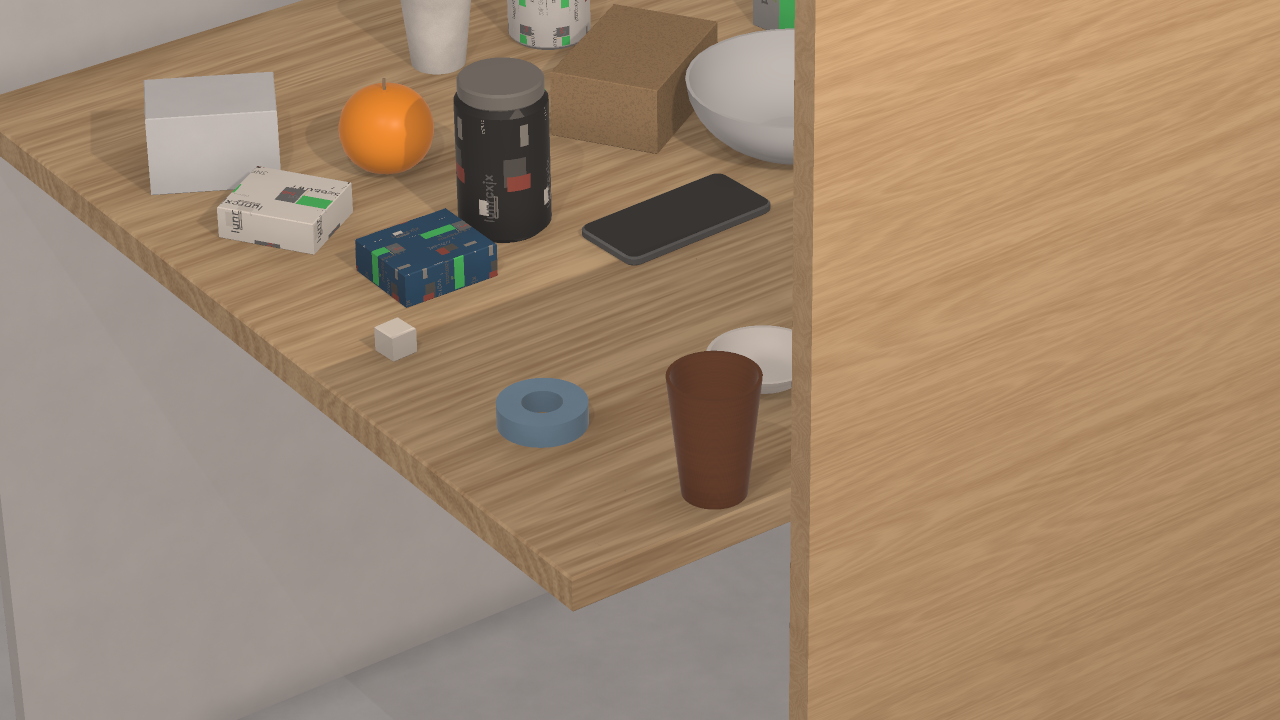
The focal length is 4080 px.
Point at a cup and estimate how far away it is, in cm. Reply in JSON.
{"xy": [714, 425], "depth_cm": 295.0}
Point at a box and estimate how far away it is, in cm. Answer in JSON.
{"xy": [628, 78], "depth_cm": 345.9}
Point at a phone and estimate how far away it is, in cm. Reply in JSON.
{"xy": [675, 219], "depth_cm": 335.6}
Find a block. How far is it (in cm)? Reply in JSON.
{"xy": [395, 339], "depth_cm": 317.2}
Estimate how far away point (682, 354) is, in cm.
318.7
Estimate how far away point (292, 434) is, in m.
3.949
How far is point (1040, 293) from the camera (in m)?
2.650
